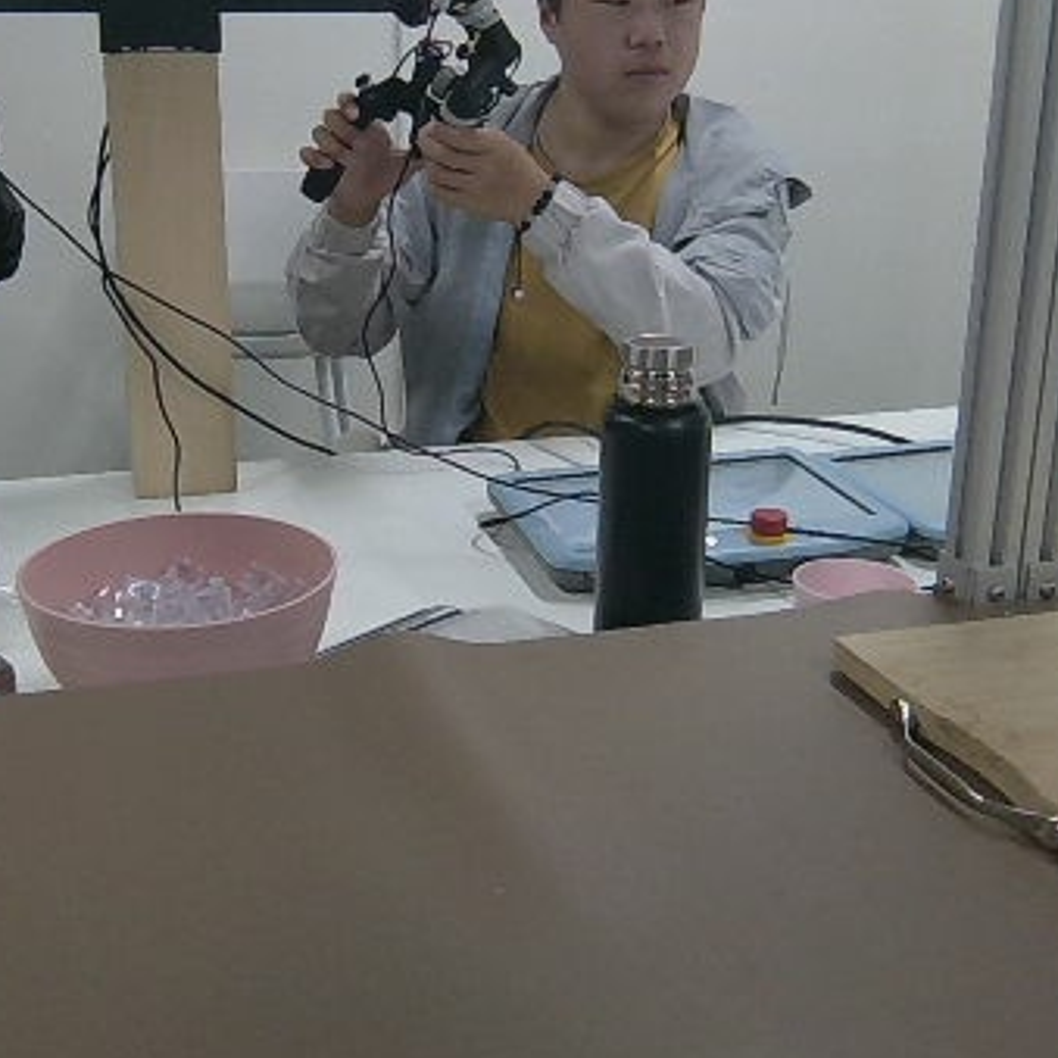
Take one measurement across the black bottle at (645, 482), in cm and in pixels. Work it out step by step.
Actual size ≈ 6.6 cm
Edges: (599, 481), (705, 485)
Size in pixels = √((705 − 599)² + (485 − 481)²) = 106 px
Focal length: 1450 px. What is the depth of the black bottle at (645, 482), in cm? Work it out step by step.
Distance from the camera = focal length × actual size ÷ size in pixels = 1450 × 6.6 ÷ 106 = 90.3 cm
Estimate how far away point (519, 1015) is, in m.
0.485
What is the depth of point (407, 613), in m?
1.066
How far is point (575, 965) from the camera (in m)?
0.510
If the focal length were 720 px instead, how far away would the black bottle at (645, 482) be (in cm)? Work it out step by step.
Distance from the camera = focal length × actual size ÷ size in pixels = 720 × 6.6 ÷ 106 = 44.8 cm
